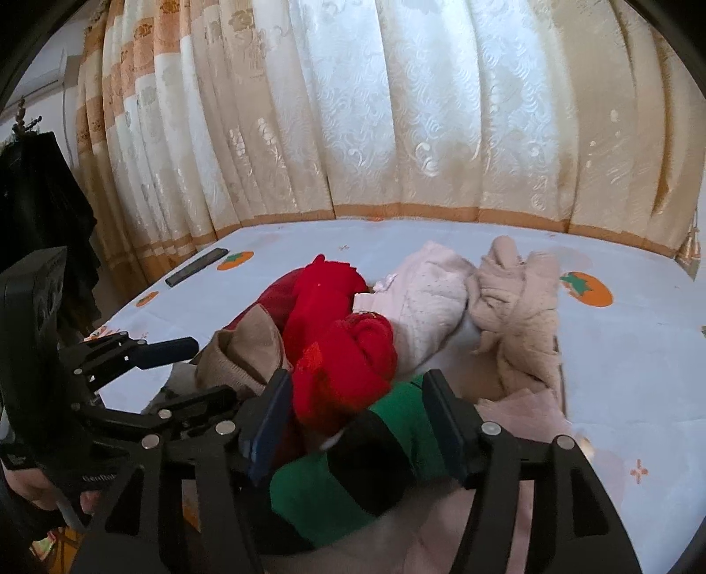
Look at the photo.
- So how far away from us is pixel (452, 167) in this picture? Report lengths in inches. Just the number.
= 17.2
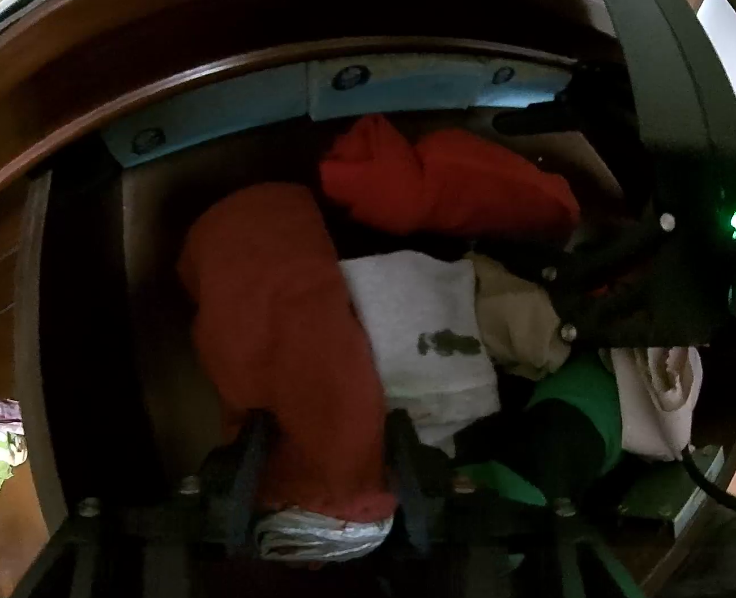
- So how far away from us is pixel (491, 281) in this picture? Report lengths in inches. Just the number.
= 5.8
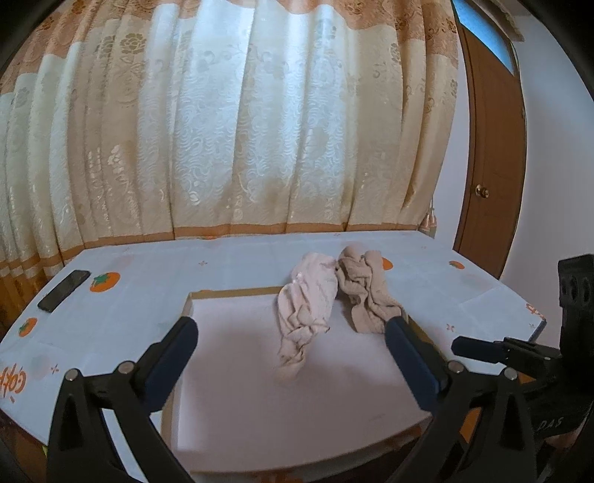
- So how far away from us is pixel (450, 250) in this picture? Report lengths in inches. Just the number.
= 23.5
